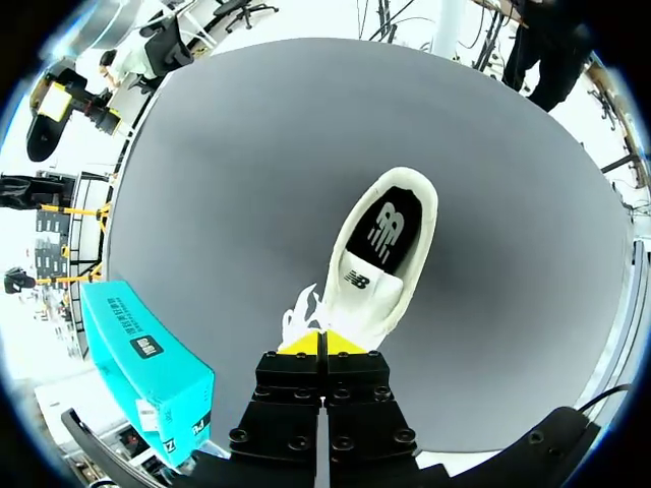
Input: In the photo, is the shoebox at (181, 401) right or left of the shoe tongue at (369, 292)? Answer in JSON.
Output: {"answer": "left"}
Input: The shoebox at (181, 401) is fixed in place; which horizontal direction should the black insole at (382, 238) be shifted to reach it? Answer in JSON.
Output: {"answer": "left"}
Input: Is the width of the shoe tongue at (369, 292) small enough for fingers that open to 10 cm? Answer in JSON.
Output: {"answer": true}
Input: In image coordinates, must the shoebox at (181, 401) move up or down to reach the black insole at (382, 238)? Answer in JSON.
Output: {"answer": "up"}
